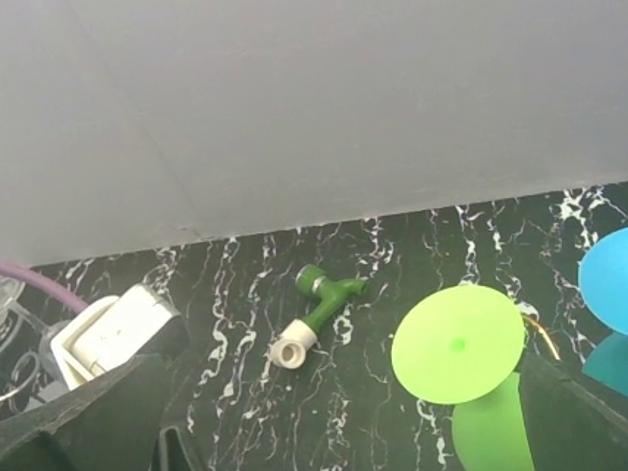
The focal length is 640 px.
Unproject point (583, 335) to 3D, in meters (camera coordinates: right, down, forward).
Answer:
(0.291, 0.107, 0.665)

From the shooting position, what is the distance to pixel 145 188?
0.910 m

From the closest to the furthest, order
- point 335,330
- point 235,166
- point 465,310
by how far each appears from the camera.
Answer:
point 465,310 < point 335,330 < point 235,166

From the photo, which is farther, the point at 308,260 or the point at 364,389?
the point at 308,260

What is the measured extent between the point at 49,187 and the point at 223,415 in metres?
0.428

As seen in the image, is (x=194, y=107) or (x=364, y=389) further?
(x=194, y=107)

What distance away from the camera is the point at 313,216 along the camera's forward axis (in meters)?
0.905

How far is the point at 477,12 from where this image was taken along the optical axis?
2.150 feet

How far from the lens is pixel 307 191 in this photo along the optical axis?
2.859 feet

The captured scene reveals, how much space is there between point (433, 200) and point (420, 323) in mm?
510

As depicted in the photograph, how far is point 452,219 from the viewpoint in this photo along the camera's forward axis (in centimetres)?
83.1

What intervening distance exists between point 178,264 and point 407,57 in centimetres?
45.7

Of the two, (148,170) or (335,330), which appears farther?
(148,170)

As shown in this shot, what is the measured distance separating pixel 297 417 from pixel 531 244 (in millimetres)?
350

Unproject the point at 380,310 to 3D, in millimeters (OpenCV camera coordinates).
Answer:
(83, 93, 777)

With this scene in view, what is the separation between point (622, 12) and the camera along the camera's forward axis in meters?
0.633

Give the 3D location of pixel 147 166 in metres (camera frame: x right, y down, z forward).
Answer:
(-0.222, -0.091, 0.877)

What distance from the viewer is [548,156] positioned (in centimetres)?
77.3

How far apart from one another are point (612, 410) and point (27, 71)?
819 mm

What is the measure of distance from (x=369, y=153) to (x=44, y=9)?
0.396m

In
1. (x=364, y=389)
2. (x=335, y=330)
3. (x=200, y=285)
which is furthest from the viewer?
(x=200, y=285)

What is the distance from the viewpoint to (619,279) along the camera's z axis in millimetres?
324

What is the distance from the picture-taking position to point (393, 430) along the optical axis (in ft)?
2.195
